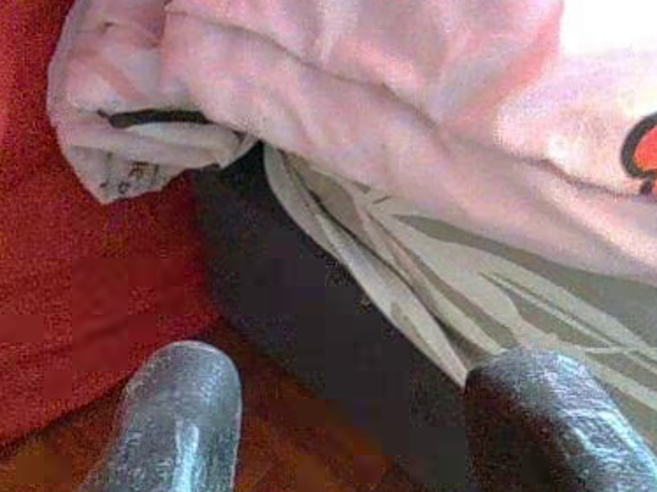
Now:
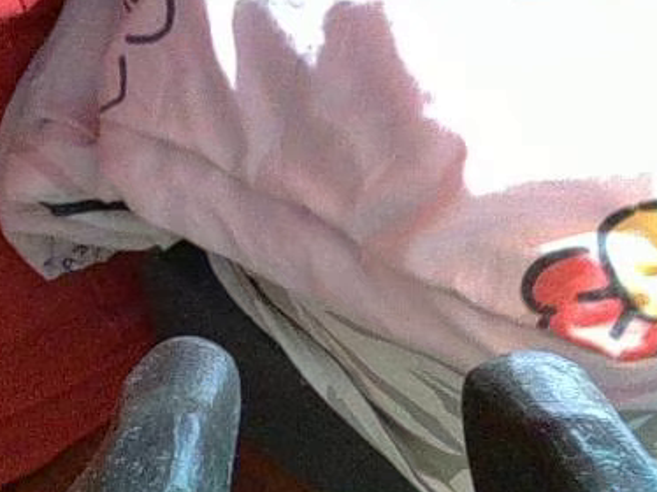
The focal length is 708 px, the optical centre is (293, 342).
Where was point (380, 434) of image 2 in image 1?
[446, 352]
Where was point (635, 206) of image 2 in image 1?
out of view
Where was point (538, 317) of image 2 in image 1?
[641, 181]
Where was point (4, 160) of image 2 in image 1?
[64, 68]
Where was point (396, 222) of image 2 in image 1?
[483, 91]
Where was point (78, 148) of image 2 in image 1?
[140, 51]
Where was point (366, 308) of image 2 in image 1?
[444, 194]
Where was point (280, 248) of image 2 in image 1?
[353, 136]
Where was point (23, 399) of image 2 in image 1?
[77, 327]
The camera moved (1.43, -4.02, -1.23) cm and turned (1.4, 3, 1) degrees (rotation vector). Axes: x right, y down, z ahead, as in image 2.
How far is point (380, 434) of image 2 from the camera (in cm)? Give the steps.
Same point in image 1: (446, 352)
Lens distortion: small
Corrected for the turn = (446, 352) rotated by (-1.4, -3, -1) degrees = (408, 367)
Shift in y = 367 - 434 = -67 px
Pixels from centre = 367 - 342 = 25 px
Depth = (focal length · move down - pixels from centre · move ahead) / shift = (708 · (-4.02) - 25 · (-1.23)) / (-67) = (-2846.16 - (-30.75)) / (-67) = -2815.41 / (-67) = 42.0 cm
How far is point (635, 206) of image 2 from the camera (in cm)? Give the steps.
Same point in image 1: out of view, so can't triangulate
Depth ≈ 24.1 cm
